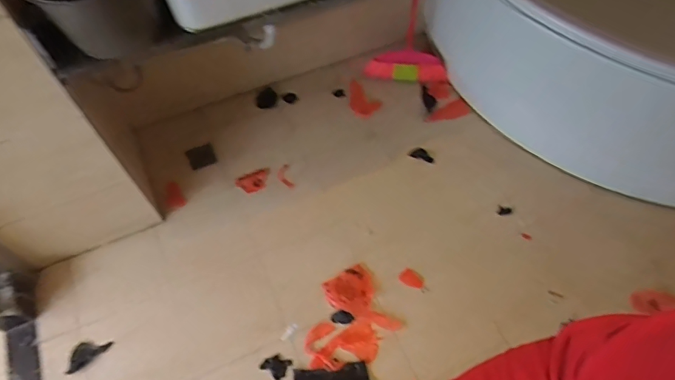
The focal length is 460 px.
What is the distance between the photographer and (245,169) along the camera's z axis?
1.90 metres

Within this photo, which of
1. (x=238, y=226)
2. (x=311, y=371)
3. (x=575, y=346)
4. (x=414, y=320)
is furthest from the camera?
(x=238, y=226)

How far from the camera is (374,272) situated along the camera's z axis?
157.3 cm

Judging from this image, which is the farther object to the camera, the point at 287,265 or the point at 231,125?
the point at 231,125

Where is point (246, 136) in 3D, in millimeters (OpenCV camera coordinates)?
(-409, -238, 2077)

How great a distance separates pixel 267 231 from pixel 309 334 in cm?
40.8

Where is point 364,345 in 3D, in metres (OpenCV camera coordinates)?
(0.081, 0.467, 1.399)

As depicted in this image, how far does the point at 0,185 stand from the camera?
4.230 feet

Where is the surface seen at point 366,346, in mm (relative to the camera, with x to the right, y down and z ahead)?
(87, 471, 1397)

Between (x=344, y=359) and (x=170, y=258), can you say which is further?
(x=170, y=258)

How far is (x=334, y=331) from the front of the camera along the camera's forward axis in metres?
1.42

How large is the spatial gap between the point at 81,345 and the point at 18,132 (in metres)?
0.64

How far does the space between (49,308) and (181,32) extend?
3.204 ft

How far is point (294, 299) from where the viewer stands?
151.0 centimetres

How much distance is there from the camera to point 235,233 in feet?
5.36

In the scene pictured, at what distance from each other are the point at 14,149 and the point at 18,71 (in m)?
0.26

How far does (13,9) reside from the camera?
38.47 inches

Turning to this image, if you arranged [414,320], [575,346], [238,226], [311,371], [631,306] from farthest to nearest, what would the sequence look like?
[631,306] → [238,226] → [414,320] → [311,371] → [575,346]

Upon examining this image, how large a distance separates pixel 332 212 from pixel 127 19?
2.845 feet

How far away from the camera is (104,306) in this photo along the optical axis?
57.12 inches

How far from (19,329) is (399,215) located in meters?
1.25

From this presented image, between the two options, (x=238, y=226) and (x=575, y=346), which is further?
(x=238, y=226)

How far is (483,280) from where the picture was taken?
1668mm
